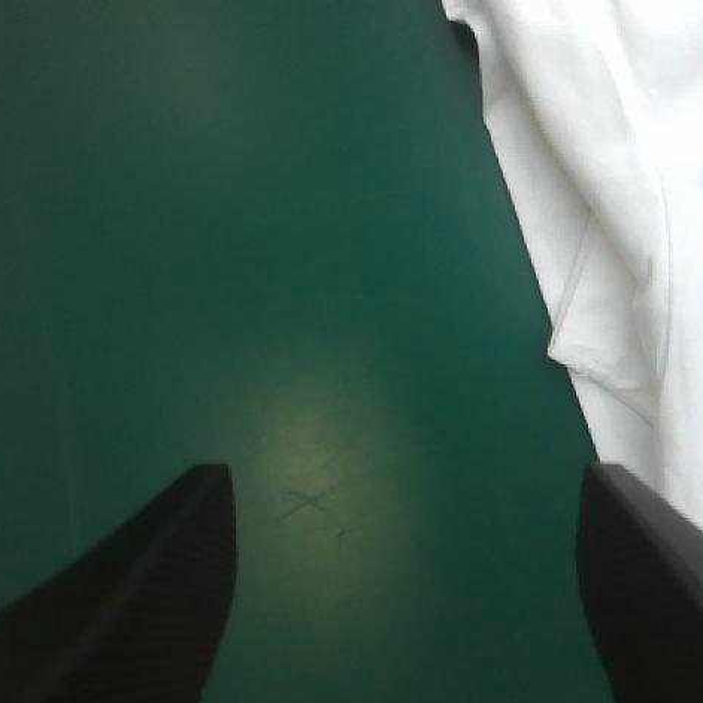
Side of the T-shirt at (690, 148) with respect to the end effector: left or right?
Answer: Right.
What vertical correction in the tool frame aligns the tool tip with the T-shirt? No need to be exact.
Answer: 4 cm up.
